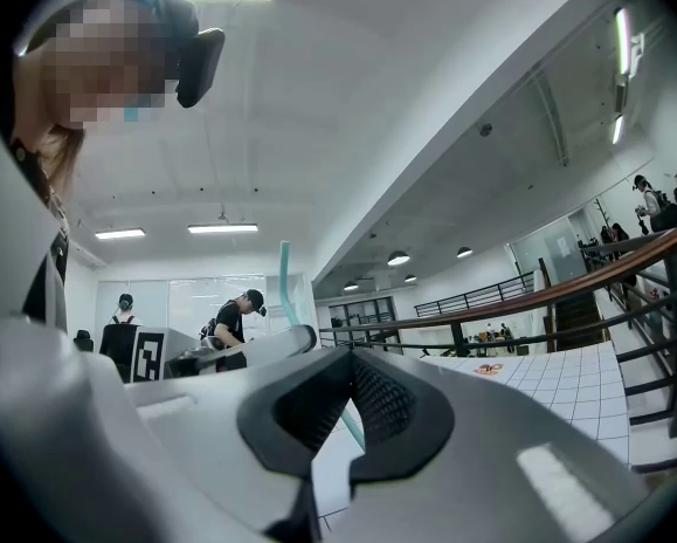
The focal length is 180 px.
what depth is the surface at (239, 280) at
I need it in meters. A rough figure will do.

3.70 meters

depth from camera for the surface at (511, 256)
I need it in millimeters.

4315 millimeters

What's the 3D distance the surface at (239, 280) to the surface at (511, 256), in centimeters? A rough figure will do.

798 centimeters

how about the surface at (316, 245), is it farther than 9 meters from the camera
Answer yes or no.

no

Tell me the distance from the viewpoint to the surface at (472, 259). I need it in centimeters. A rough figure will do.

531 centimeters

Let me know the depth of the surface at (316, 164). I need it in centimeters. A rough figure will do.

283 centimeters

